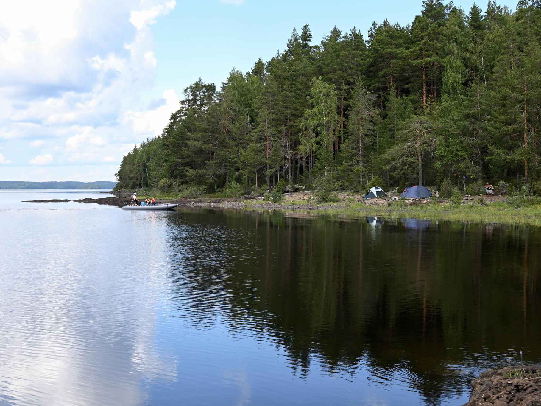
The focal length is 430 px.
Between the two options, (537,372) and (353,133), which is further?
(353,133)

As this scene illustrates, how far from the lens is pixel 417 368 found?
8.80 meters

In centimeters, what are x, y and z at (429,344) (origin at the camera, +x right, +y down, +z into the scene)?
(373, 332, 1015)

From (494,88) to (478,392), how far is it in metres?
53.1

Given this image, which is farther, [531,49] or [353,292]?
[531,49]

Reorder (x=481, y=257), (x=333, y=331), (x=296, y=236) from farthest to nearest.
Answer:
(x=296, y=236)
(x=481, y=257)
(x=333, y=331)

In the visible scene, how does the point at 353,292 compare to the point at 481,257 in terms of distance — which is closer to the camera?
the point at 353,292

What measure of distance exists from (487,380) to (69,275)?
16.8 meters

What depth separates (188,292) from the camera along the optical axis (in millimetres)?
15425

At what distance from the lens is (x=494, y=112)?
4779 centimetres

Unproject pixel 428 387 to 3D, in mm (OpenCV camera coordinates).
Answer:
(2909, 3402, 7966)

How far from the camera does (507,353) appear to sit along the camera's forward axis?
9.38 m

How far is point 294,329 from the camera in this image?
37.1ft

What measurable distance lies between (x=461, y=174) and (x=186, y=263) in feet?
150

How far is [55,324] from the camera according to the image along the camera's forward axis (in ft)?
38.6

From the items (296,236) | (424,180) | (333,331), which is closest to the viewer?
(333,331)

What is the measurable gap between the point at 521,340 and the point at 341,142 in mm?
67486

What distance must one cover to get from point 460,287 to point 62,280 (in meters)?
15.7

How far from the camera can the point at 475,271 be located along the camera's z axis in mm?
18505

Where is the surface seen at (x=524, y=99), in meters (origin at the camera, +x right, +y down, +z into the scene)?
(26.39, -10.75, 45.19)

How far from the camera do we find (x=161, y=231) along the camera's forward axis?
120 ft

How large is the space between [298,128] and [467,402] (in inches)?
2800

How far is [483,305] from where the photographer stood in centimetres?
1345
